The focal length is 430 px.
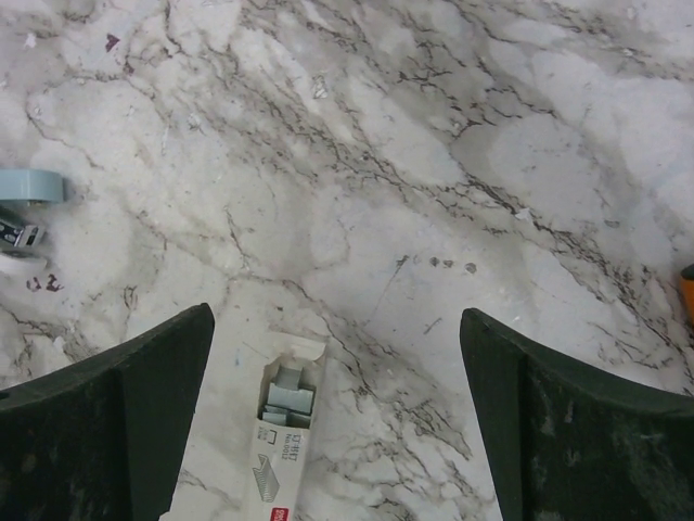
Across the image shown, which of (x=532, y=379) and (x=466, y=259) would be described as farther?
(x=466, y=259)

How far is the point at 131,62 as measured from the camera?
0.740 feet

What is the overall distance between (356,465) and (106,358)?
16.9 cm

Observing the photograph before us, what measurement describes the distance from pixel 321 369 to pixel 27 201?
0.177 meters

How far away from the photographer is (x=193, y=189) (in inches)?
8.95

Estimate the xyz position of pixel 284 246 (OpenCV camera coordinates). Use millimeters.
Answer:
(-35, -9, 226)

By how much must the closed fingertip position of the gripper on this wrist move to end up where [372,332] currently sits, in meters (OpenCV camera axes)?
(0.017, 0.017, 0.076)

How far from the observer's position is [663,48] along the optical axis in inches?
8.06

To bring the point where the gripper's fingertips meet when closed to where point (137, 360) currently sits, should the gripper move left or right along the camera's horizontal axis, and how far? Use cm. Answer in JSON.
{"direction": "left", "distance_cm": 4.4}

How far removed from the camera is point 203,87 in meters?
0.223

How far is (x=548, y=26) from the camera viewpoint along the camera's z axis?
0.208m

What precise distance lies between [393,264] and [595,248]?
10.3 cm

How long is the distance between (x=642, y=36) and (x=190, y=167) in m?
0.237

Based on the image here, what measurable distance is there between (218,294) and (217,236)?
3.2cm

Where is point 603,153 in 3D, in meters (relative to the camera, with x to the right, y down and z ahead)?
(0.126, -0.055, 0.210)

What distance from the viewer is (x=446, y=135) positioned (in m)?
0.216

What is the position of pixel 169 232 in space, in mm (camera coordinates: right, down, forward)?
(-98, -17, 230)

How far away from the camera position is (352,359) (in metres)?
0.227

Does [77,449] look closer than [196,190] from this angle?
Yes

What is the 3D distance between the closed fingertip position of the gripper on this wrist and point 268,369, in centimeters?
8.8

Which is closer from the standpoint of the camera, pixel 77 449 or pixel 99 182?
pixel 77 449

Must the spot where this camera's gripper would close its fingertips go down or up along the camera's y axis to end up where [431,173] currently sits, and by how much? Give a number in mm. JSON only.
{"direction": "up", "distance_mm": 66}

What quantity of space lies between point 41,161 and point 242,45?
129mm

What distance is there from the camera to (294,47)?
218mm

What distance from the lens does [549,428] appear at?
8.2 cm
